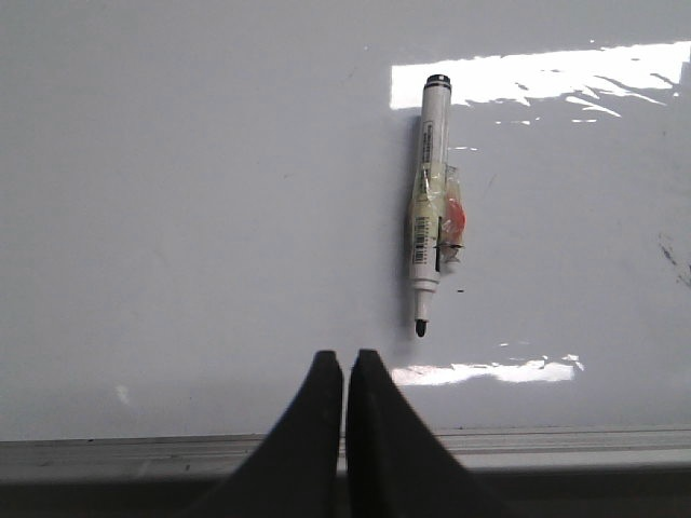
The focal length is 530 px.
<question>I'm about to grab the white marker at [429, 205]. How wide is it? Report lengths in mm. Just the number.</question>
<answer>16</answer>
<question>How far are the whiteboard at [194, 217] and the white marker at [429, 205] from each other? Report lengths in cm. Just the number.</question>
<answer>12</answer>
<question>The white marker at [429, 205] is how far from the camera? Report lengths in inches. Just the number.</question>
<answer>10</answer>
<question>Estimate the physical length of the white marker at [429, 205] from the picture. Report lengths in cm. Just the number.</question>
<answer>14</answer>
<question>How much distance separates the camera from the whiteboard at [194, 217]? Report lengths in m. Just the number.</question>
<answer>0.28</answer>
